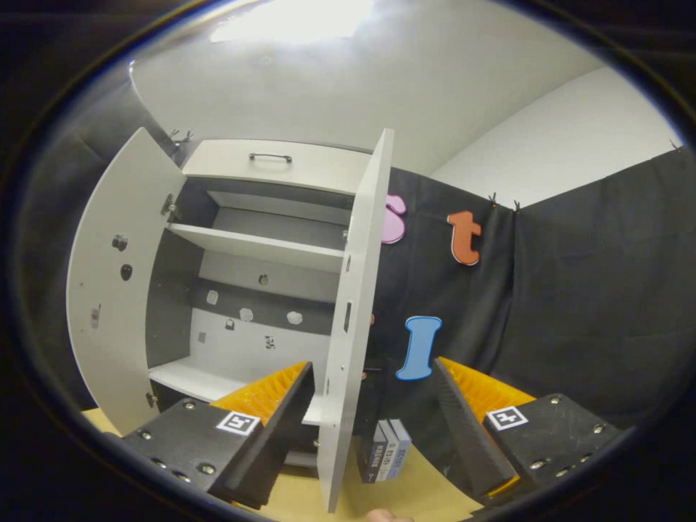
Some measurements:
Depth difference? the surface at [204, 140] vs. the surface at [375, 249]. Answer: 0.260m
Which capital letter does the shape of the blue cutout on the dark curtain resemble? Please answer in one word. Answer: I
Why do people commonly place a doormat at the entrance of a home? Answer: A doormat allows people to wipe dirt and moisture from their shoes before they enter.
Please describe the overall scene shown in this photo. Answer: A white cabinet with its doors open stands on a light wooden surface, with dark curtains hanging around it and colourful letter-shaped cutouts on the curtain to its right. Two black and orange gripper jaws bearing square printed markers reach in from the lower part of the view. A bright light shines on the pale ceiling above.
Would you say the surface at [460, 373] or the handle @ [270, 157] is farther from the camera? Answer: the handle @ [270, 157]
